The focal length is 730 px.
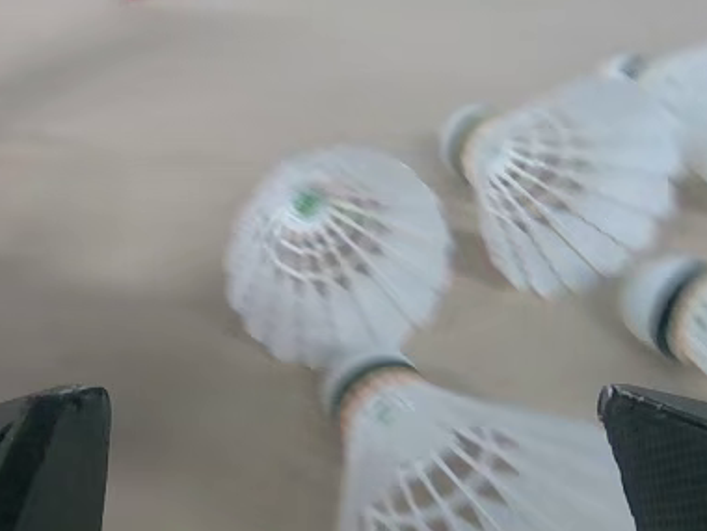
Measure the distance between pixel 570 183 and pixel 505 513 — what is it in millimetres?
127

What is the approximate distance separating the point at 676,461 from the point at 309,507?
0.103 metres

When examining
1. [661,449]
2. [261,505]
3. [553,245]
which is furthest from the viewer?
[553,245]

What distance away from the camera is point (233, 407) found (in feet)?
0.649

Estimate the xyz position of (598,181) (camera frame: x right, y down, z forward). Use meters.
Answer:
(0.079, -0.027, 0.249)

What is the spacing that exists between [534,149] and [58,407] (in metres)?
0.213

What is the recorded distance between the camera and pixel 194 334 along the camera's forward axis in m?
0.222

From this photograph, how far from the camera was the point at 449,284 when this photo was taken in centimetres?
23.2

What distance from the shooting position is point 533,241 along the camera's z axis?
0.796ft

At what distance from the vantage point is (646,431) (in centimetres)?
9.4

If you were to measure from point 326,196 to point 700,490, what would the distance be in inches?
6.96

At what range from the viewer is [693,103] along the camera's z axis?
0.277 meters

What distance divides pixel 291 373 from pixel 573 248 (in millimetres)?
99

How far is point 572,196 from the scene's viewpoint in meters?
0.248

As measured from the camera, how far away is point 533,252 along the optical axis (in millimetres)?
240

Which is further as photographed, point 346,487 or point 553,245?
point 553,245

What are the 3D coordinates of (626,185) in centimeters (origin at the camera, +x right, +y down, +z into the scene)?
(8.7, -2.5, 24.7)

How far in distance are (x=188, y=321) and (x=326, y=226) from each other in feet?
0.175

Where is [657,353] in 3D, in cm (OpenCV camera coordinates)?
(8.4, 2.5, 21.0)

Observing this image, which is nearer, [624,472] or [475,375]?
[624,472]

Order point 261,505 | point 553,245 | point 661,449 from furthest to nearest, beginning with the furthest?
point 553,245 > point 261,505 > point 661,449

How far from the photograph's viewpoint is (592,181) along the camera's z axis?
250 mm
